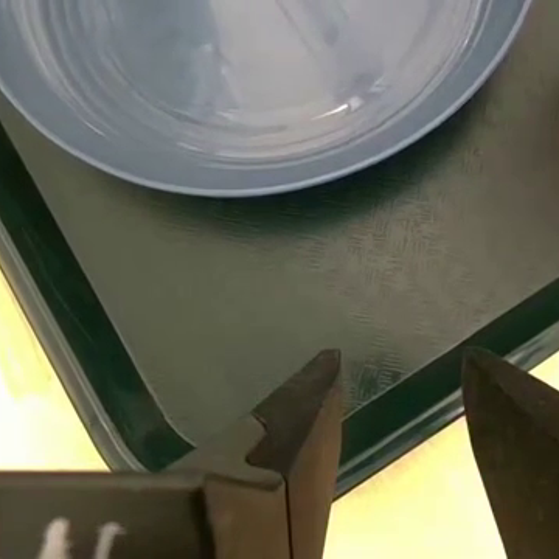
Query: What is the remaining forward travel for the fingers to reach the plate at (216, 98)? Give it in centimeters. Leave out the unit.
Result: 13.3
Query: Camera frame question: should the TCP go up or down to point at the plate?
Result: up
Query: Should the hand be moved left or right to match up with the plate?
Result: left
